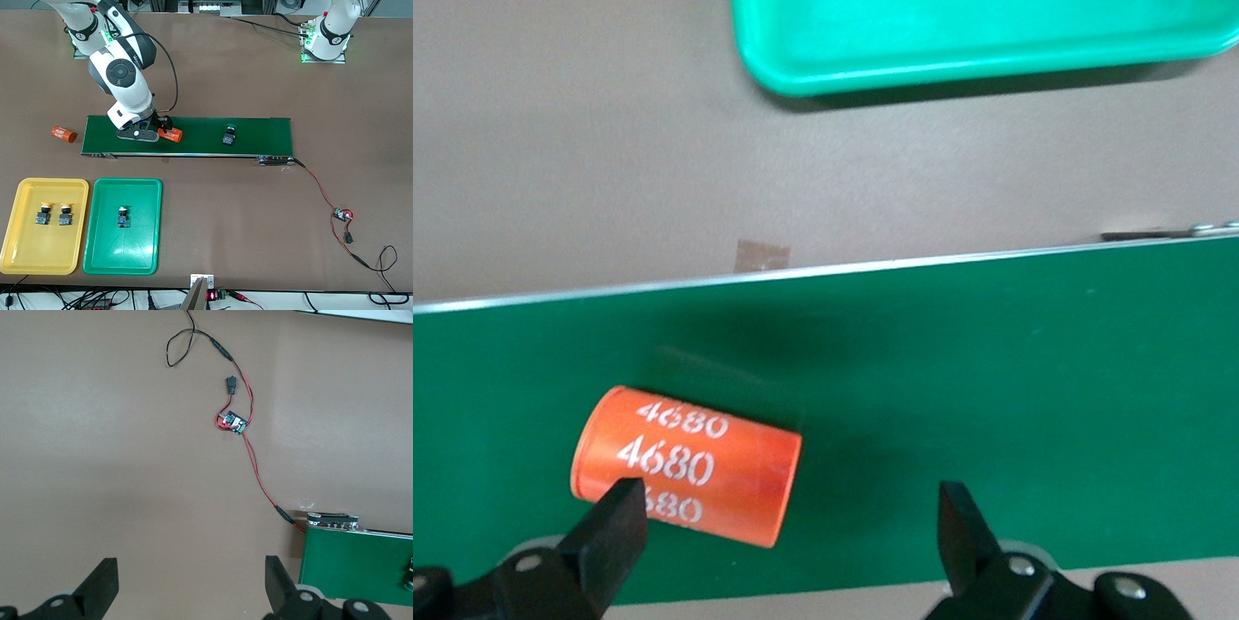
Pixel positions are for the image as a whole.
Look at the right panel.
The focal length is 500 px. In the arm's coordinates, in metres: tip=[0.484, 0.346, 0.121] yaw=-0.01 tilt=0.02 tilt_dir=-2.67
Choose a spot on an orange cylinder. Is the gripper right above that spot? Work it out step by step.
Orange cylinder: pixel (687, 465)
Spot straight below the gripper: (804, 439)
Error right in the image ≈ -0.044 m
Error up in the image ≈ -0.002 m
Image right, in the arm's axes = (cos(yaw), sin(yaw)) = (cos(-0.01), sin(-0.01)) = (1.000, -0.010)
Image up, in the arm's axes = (-sin(yaw), cos(yaw)) = (0.010, 1.000)
Move = error right · image right + error up · image up = -0.044 · (1.000, -0.010) + (-0.002) · (0.010, 1.000) = (-0.044, -0.002) m
Goal = tip + move = (0.484, 0.346) + (-0.044, -0.002) = (0.440, 0.344) m
Distance to move = √((-0.044)² + (-0.002)²) = 0.044 m
Lined up (within 0.02 m)? 0.044 ≥ 0.02, so no
